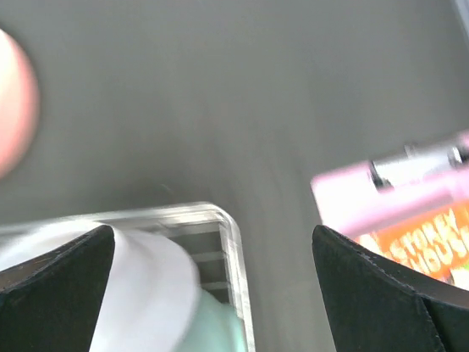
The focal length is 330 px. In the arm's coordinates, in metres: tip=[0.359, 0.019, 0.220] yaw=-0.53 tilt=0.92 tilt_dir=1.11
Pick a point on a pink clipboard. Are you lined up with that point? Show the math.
Pink clipboard: at (362, 197)
Going straight down, the gripper lands at: (234, 215)
Offset right in the image: about 0.135 m
Offset up in the image: about 0.020 m
Image right, in the arm's axes = (cos(yaw), sin(yaw)) = (cos(-0.53), sin(-0.53)) = (0.863, -0.506)
Image up, in the arm's axes = (-sin(yaw), cos(yaw)) = (0.506, 0.863)
Move = offset right * image right + offset up * image up = 0.135 * (0.863, -0.506) + 0.020 * (0.506, 0.863) = (0.127, -0.051) m
Goal = tip + move = (0.359, 0.019) + (0.127, -0.051) = (0.486, -0.032) m
Distance to move = sqrt(0.127^2 + (-0.051)^2) = 0.137 m
Lined up (within 0.02 m)? 0.137 >= 0.02, so no
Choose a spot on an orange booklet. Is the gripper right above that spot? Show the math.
Orange booklet: at (444, 243)
Going straight down, the gripper lands at: (234, 215)
Offset right in the image: about 0.202 m
Offset up in the image: about -0.024 m
Image right, in the arm's axes = (cos(yaw), sin(yaw)) = (cos(-0.53), sin(-0.53)) = (0.863, -0.506)
Image up, in the arm's axes = (-sin(yaw), cos(yaw)) = (0.506, 0.863)
Move = offset right * image right + offset up * image up = 0.202 * (0.863, -0.506) + (-0.024) * (0.506, 0.863) = (0.162, -0.123) m
Goal = tip + move = (0.359, 0.019) + (0.162, -0.123) = (0.521, -0.104) m
Distance to move = sqrt(0.162^2 + (-0.123)^2) = 0.203 m
Lined up (within 0.02 m)? 0.203 >= 0.02, so no
